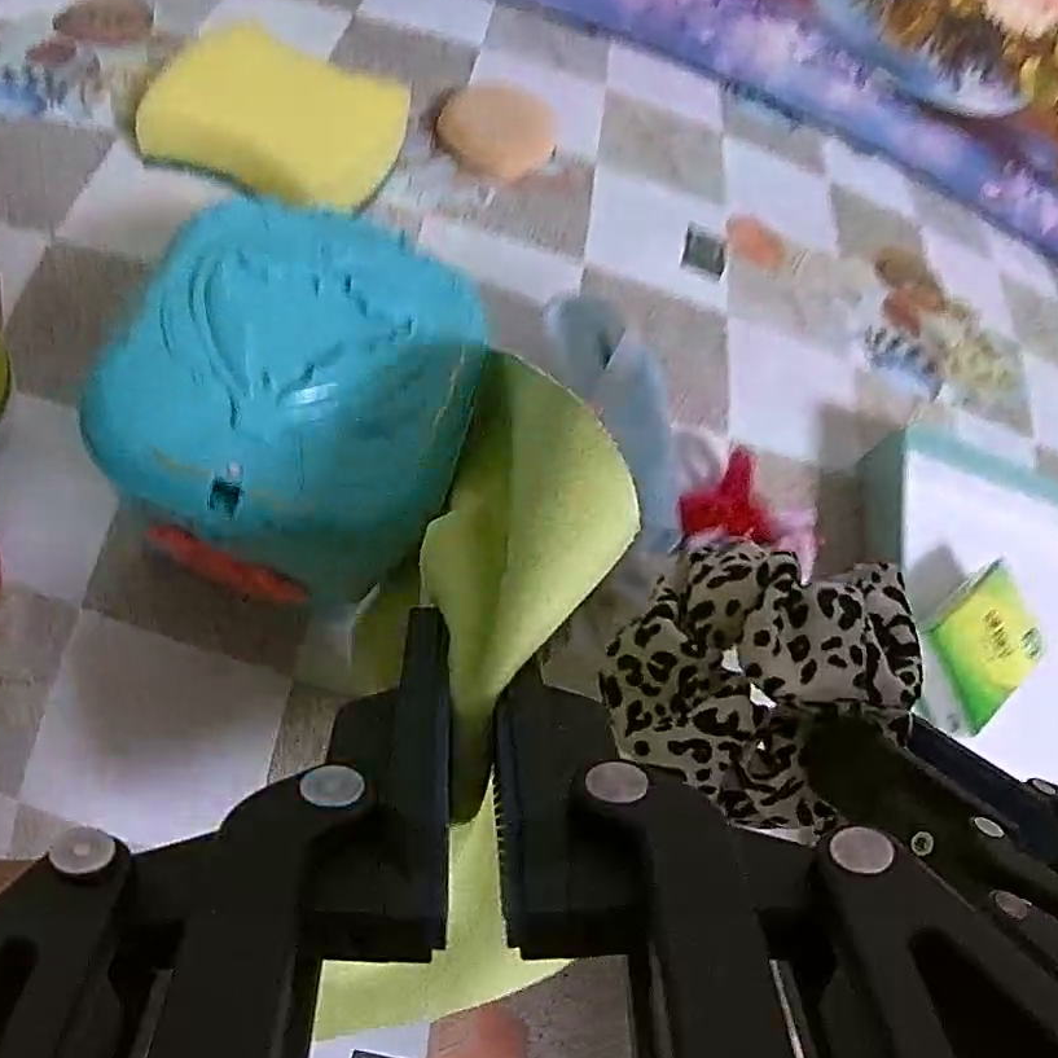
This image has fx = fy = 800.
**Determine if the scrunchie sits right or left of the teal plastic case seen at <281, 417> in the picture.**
right

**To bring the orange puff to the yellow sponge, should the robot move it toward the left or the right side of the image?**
left

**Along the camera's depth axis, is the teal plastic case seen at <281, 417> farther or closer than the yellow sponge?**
closer

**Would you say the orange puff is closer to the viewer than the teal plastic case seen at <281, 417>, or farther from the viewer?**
farther

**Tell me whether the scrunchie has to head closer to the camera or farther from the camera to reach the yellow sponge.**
farther

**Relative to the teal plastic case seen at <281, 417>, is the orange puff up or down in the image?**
up

